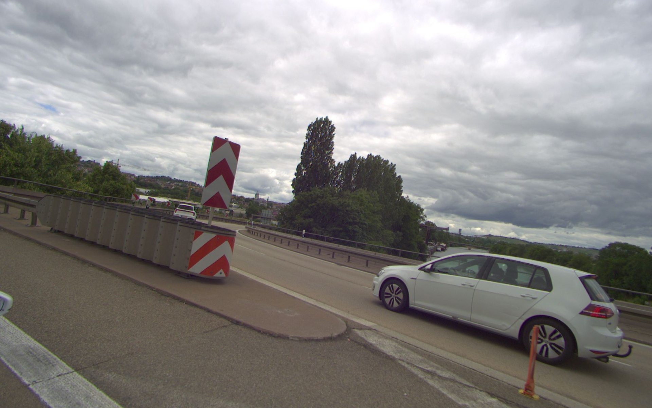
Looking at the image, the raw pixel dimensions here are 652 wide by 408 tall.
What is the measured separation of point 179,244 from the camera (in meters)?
5.76

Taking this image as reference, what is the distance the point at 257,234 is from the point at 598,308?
27.3 meters

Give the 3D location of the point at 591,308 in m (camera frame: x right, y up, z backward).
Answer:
(3.65, -1.27, -4.63)

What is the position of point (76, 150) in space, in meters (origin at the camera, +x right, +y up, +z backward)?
(-20.16, 4.80, -26.91)

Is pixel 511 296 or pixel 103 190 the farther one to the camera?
pixel 103 190

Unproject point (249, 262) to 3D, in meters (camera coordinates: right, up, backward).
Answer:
(-2.43, -1.48, -10.45)

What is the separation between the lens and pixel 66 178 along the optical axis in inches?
946

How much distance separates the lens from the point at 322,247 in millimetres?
18898

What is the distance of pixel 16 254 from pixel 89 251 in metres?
1.13

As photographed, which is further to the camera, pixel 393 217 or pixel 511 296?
pixel 393 217

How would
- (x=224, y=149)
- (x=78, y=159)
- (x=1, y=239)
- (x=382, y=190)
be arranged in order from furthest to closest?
(x=382, y=190) > (x=78, y=159) > (x=1, y=239) > (x=224, y=149)

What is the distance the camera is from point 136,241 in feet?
21.3

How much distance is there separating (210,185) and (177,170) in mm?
581

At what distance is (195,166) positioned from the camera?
5785 mm

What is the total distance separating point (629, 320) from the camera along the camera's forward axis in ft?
14.4

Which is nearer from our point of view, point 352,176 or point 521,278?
point 521,278

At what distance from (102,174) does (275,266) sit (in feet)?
117

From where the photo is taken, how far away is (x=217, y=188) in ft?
19.8

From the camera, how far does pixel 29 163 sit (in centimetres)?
2292

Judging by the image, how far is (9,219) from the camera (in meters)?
9.91

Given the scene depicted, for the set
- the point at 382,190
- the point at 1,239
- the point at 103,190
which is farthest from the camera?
the point at 382,190

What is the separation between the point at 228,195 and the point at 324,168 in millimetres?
42214

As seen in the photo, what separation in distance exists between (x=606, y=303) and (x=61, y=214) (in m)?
10.9
